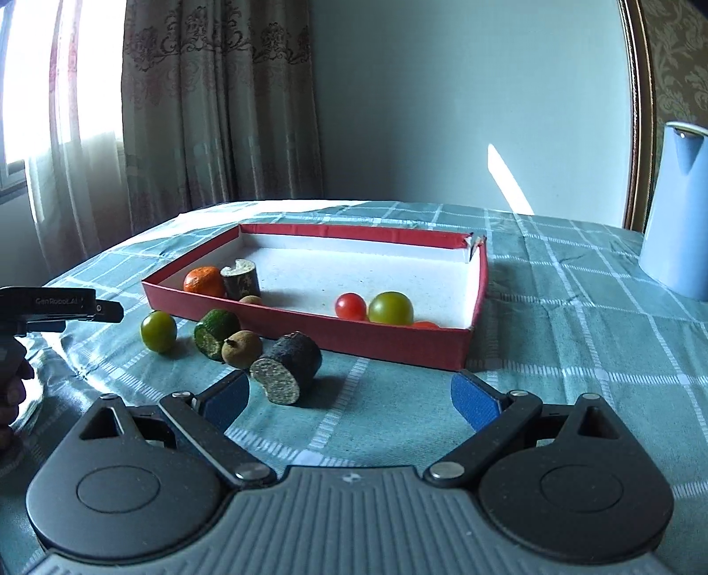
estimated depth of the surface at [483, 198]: 104.8 centimetres
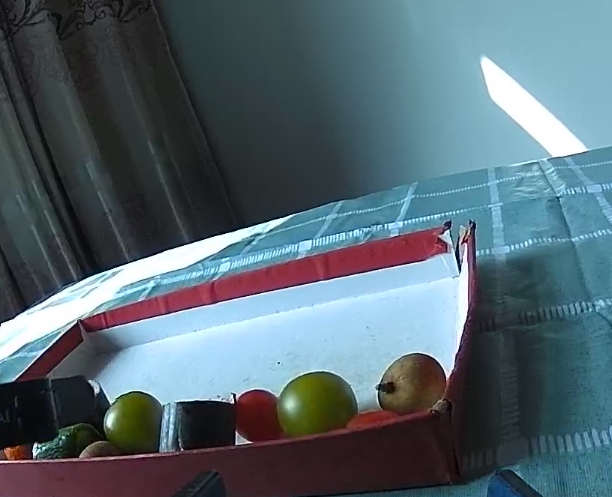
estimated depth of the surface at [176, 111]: 140.4 centimetres
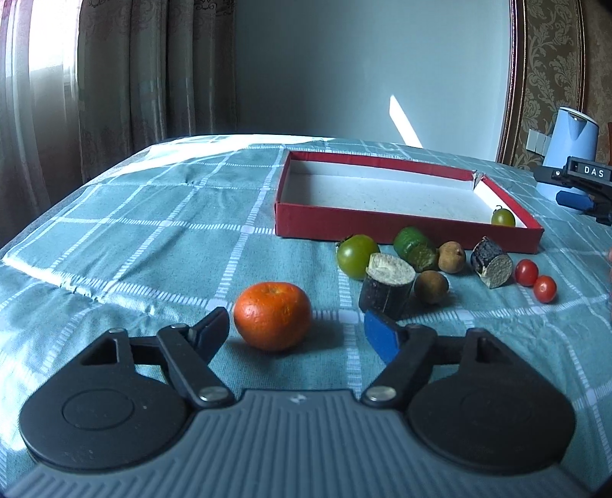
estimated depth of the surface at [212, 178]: 38.9 centimetres
